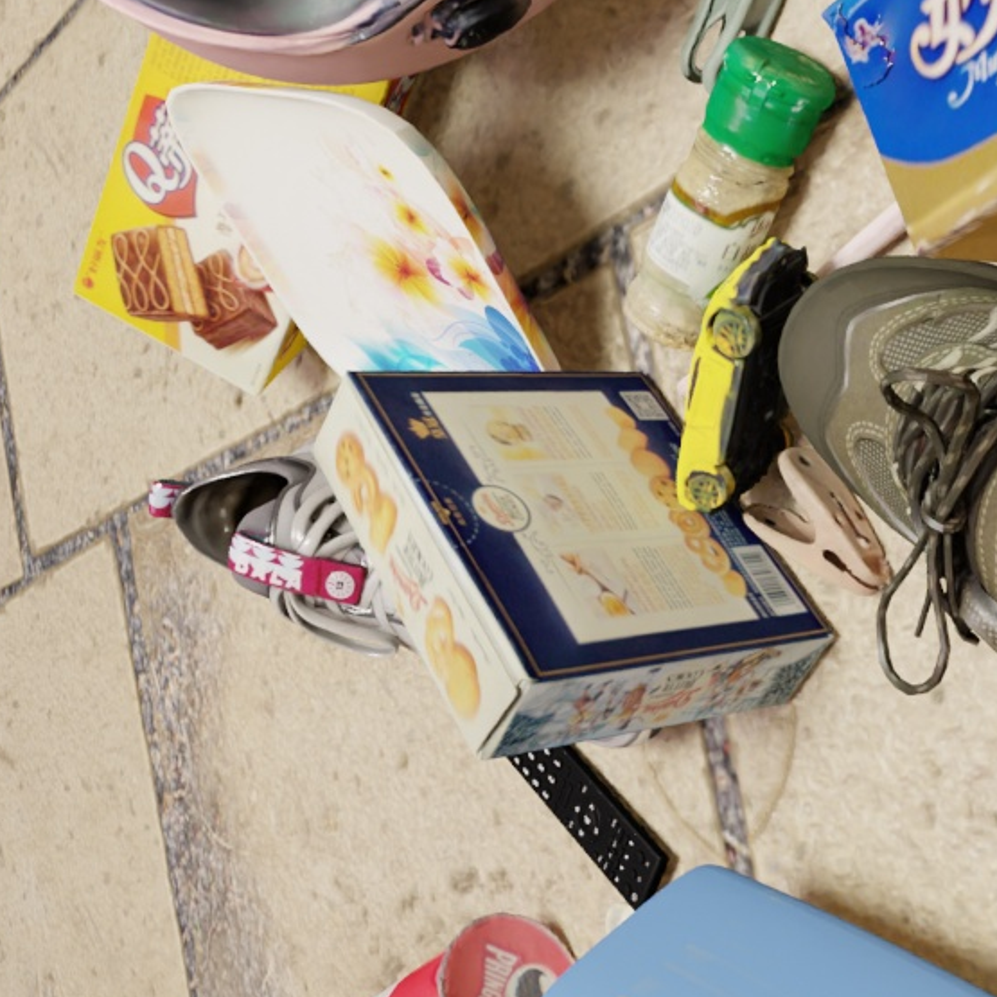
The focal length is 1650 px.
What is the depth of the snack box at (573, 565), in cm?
59.3
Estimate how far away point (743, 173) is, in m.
0.574
